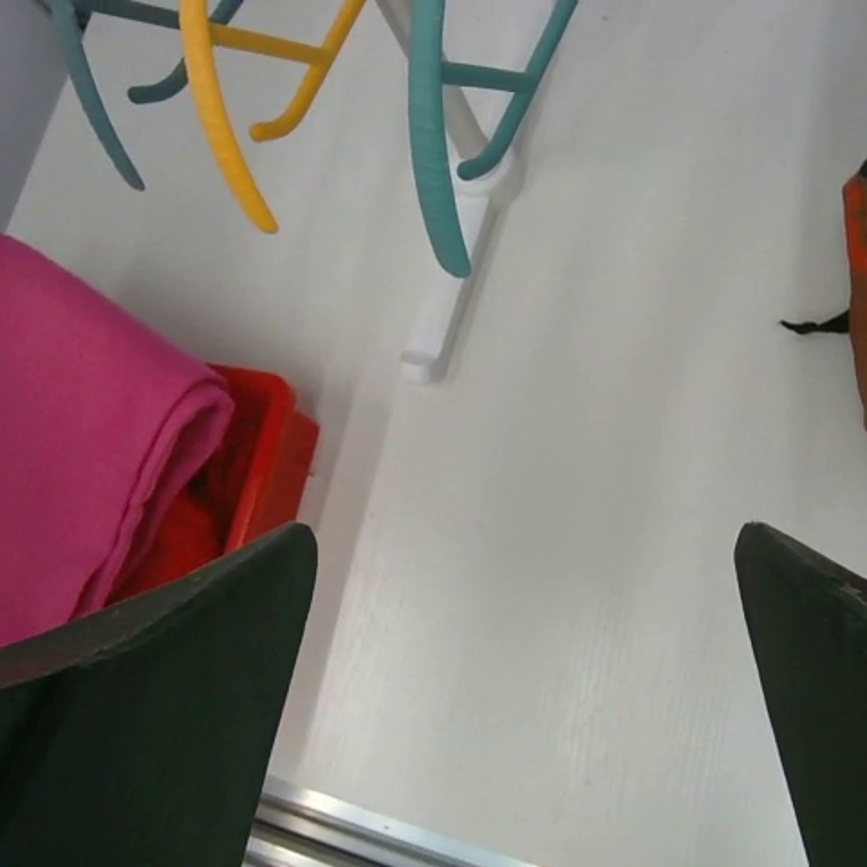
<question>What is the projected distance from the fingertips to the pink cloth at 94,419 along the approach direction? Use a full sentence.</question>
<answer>Depth-wise, along the approach, the pink cloth at 94,419 lies in front of the fingers by 9 inches.</answer>
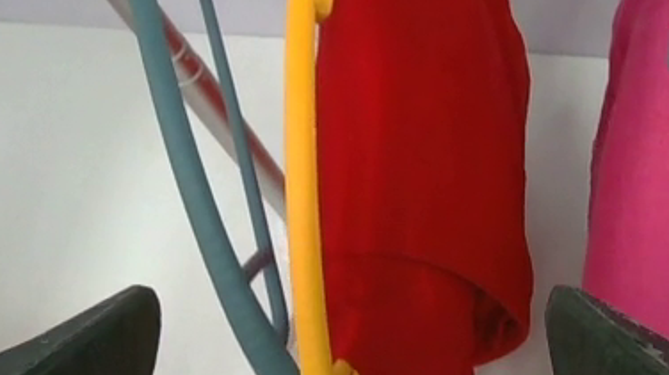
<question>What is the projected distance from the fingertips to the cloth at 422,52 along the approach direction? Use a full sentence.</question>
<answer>Depth-wise, along the approach, the cloth at 422,52 lies in front of the fingers by 7 inches.</answer>
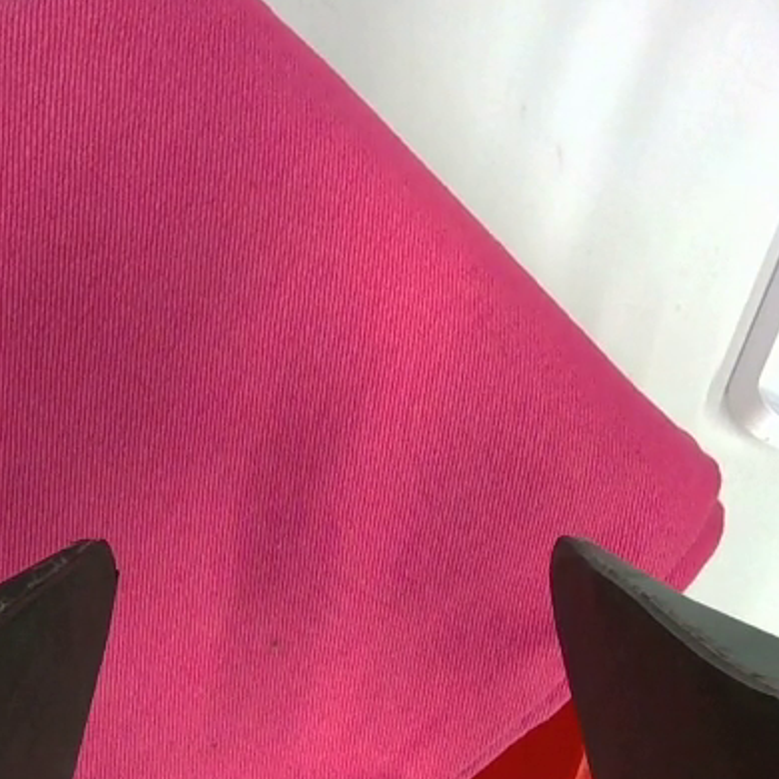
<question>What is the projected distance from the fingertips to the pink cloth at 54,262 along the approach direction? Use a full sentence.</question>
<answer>Depth-wise, along the approach, the pink cloth at 54,262 lies in front of the fingers by 3 inches.</answer>
